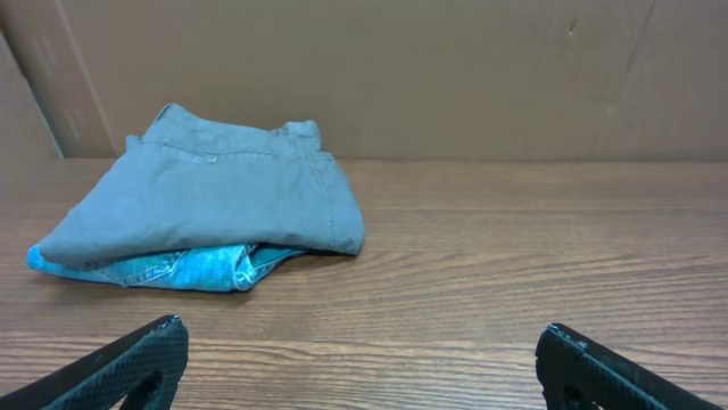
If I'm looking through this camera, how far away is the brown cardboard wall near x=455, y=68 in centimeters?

roughly 53.3 cm

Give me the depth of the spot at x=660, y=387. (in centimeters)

roughly 6.1 cm

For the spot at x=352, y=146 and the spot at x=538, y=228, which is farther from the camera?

the spot at x=352, y=146

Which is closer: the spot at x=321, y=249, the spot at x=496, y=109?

the spot at x=321, y=249

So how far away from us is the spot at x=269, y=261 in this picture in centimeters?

roughly 36.2 cm

